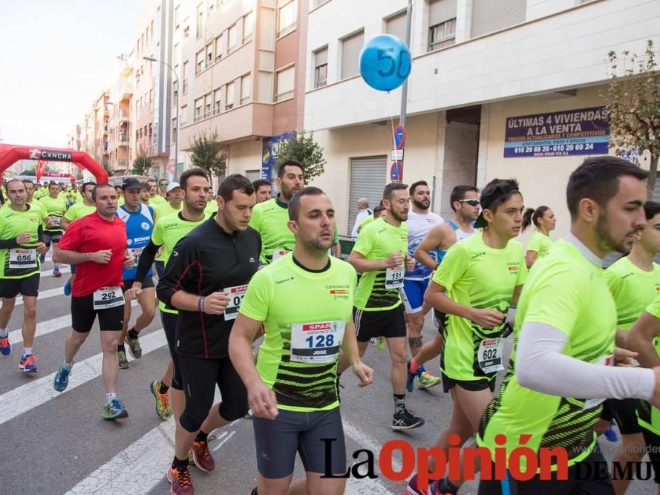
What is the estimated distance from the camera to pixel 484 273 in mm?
3376

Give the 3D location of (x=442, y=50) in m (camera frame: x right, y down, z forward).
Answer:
(3.27, -5.72, 15.24)

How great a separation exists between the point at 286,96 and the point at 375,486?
24.9 m

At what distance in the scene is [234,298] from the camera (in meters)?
3.48

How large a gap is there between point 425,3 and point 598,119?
7084 millimetres

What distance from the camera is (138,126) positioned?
6015cm

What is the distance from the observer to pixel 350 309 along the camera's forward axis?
2.75 m

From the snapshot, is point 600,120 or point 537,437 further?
point 600,120

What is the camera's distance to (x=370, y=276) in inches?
195

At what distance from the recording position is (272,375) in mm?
2653

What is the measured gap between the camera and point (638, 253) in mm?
3428

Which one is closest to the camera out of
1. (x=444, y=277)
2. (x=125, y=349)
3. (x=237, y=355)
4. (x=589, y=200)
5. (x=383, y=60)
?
(x=589, y=200)

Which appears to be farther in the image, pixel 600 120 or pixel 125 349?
pixel 600 120

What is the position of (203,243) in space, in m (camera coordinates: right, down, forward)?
(-0.80, -0.03, 3.39)

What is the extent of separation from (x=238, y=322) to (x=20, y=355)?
202 inches

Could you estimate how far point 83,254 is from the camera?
4832 millimetres

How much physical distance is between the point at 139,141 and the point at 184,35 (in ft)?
65.8

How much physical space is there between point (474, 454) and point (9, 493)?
2.95 meters

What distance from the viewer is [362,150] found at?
20629 mm

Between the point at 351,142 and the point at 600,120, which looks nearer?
the point at 600,120

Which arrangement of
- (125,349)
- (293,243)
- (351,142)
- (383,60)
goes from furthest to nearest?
(351,142) → (383,60) → (125,349) → (293,243)

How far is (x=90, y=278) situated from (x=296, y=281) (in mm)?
3008

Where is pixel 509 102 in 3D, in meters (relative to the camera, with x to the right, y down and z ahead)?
(4.85, -3.91, 14.17)
